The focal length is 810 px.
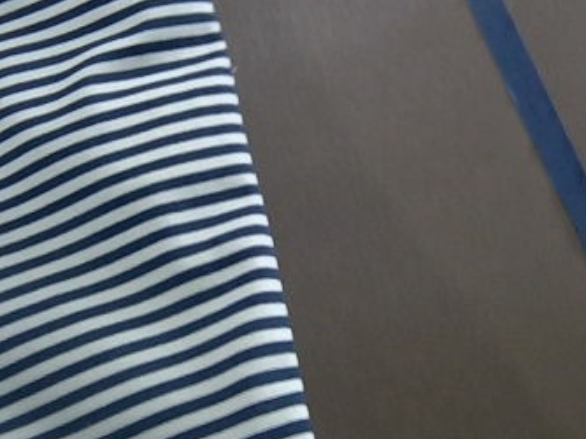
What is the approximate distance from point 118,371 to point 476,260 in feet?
0.331

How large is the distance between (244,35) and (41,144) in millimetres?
67

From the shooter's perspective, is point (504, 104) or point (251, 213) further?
point (504, 104)

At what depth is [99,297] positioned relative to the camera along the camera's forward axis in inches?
8.15

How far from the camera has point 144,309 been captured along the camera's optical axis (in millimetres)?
202

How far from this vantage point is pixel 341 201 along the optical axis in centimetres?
23.1

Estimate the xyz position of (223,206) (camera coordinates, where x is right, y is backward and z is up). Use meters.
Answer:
(-0.018, -0.208, 0.003)

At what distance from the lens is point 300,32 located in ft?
0.798

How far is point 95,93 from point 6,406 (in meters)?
0.087

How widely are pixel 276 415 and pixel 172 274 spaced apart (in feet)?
0.149

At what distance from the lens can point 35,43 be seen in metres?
0.240

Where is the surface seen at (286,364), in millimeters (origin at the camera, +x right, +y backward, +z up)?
(-1, -188, -34)

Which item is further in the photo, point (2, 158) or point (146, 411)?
point (2, 158)

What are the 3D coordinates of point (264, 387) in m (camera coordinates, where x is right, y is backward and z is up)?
(-0.007, -0.186, -0.039)

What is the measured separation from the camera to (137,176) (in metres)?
0.214

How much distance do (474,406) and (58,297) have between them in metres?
0.114

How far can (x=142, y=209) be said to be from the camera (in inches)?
8.29

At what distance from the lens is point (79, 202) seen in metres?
0.217

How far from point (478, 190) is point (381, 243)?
1.22 inches

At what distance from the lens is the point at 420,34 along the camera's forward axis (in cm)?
24.0

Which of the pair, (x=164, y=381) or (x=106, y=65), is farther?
(x=106, y=65)
